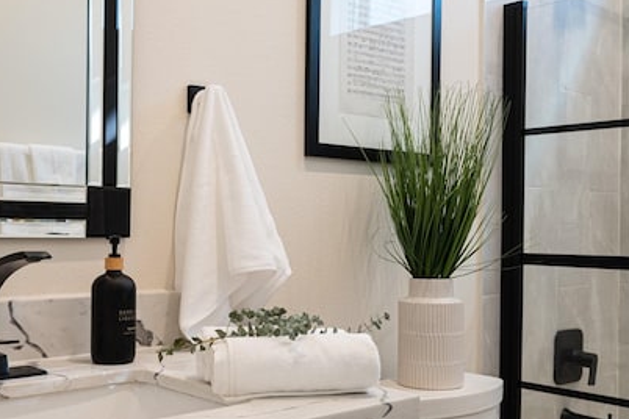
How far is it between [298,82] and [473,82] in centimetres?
60

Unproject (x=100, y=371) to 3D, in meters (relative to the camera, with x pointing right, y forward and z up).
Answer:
(-0.33, 1.19, -0.25)

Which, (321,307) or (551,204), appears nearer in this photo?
(321,307)

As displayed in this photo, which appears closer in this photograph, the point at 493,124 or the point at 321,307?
the point at 321,307

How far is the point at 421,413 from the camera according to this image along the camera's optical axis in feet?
4.68

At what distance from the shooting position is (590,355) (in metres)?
2.02

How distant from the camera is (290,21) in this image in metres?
1.70

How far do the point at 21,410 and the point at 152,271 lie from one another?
0.41 m

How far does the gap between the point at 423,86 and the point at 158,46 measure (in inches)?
29.8

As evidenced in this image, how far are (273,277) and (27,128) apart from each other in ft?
1.67

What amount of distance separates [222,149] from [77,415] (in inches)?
21.8

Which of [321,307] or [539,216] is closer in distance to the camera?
[321,307]

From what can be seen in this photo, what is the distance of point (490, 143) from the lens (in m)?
2.09

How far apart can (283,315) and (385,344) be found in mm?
646

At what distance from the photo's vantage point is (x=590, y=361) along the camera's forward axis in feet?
6.60

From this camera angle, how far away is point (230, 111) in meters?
1.49

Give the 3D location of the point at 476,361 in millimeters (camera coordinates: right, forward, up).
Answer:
(413, 2077, -392)

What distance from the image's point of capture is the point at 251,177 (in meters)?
1.47

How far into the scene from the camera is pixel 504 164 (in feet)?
6.99

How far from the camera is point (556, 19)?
2111 mm

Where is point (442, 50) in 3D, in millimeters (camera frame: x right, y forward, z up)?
(315, 2042, 395)
